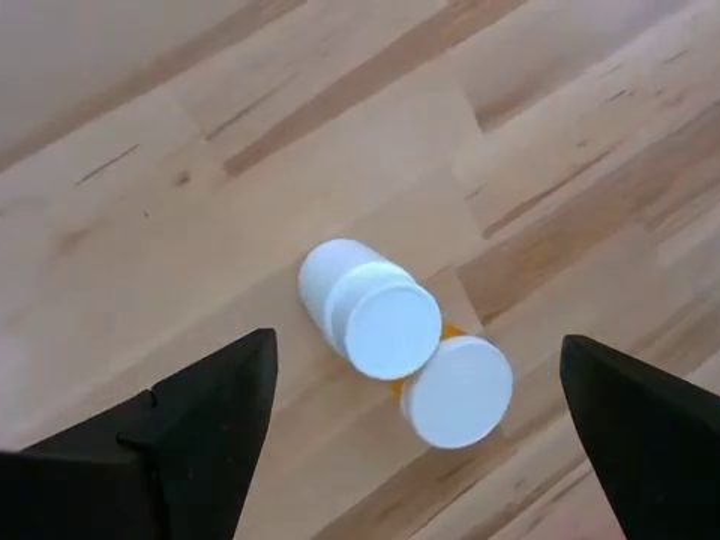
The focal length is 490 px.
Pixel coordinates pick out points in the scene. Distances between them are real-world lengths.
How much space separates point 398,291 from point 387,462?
0.140m

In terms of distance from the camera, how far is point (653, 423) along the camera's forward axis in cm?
7.4

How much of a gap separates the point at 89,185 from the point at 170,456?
15.9cm

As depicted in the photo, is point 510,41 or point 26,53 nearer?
point 26,53

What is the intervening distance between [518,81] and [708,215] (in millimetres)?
165

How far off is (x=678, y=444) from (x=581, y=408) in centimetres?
2.7

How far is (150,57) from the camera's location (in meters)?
0.186

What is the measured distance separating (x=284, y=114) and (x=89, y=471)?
0.178 m

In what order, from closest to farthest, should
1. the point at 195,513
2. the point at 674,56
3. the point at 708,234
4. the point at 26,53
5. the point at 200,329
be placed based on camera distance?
the point at 195,513, the point at 26,53, the point at 200,329, the point at 674,56, the point at 708,234

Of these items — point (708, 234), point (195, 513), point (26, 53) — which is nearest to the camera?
point (195, 513)

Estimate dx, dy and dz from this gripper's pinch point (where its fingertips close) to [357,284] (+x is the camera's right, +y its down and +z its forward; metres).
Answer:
(-0.016, -0.015, 0.060)

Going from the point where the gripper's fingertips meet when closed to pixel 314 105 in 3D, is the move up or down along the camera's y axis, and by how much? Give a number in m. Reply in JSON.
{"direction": "up", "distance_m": 0.090}

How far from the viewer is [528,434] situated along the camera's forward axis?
11.42 inches

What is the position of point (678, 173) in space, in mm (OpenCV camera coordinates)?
(190, -58, 279)

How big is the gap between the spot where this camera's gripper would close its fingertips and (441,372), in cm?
7.5

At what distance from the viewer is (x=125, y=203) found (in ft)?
0.639

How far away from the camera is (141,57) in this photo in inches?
7.27

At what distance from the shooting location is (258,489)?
0.242m

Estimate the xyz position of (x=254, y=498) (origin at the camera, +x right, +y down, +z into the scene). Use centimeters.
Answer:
(-5.2, 11.4, 24.3)

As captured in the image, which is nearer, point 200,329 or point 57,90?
point 57,90

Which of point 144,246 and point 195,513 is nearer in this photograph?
point 195,513

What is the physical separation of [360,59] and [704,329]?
29.0 cm

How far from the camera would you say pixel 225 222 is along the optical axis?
20.8 cm

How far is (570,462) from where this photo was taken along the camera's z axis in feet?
1.009

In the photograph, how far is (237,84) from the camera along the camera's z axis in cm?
19.7

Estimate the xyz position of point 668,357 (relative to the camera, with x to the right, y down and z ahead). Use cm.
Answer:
(20.6, 5.9, 31.3)

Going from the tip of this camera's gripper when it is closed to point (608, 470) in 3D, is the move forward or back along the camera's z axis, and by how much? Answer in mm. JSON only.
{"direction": "back", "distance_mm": 22}
